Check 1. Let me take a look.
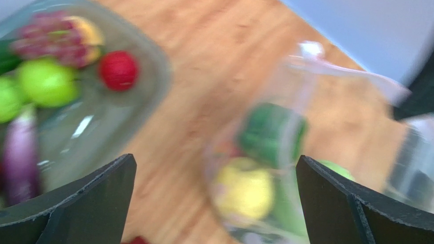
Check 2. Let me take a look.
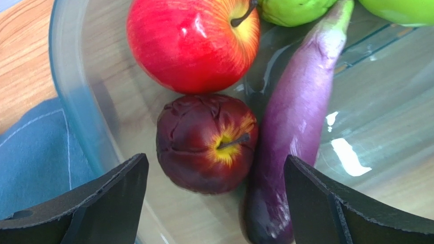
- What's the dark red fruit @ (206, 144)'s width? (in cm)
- 5.9 centimetres
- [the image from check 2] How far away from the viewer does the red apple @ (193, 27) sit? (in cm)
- 14.9 centimetres
